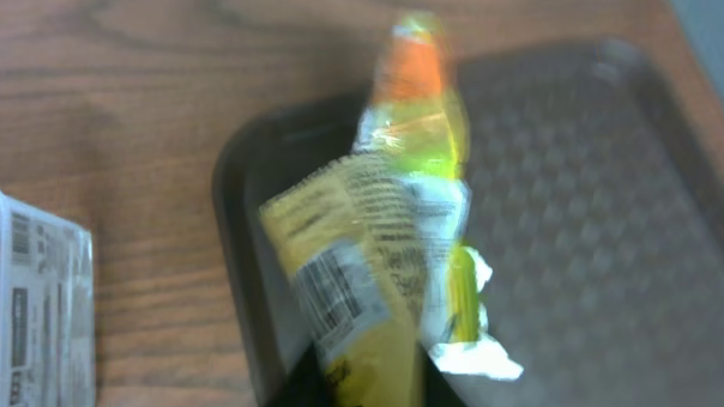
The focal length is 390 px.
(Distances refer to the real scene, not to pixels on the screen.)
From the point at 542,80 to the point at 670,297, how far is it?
16.1 centimetres

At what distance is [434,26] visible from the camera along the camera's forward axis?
0.279m

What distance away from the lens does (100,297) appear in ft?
0.707

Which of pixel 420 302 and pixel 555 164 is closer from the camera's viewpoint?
pixel 420 302

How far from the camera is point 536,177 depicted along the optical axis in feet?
0.821

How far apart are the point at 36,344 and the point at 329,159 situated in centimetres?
16.5

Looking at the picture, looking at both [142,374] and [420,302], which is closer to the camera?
[420,302]

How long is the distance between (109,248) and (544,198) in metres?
0.264

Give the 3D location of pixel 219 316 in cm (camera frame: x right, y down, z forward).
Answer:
(-7.9, 6.3, 21.7)

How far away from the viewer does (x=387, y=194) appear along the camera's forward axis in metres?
0.093

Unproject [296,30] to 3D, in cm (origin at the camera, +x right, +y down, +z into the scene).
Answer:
(-4.5, -12.1, 27.1)

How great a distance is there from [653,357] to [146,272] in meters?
0.298

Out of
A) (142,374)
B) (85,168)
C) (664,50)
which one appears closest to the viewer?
(142,374)

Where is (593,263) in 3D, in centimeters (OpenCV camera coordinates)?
(14.3, 3.7, 23.7)

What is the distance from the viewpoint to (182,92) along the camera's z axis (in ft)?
0.828

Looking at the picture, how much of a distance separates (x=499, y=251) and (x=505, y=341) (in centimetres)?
5.2

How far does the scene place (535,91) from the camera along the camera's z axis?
268 mm

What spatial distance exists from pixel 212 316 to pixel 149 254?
0.052 meters

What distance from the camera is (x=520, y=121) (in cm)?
26.1

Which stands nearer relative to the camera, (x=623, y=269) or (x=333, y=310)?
(x=333, y=310)

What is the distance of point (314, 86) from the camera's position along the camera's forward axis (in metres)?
0.259

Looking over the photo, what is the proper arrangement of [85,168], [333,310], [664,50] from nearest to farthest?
[333,310] → [85,168] → [664,50]

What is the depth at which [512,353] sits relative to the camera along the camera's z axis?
22.0 cm
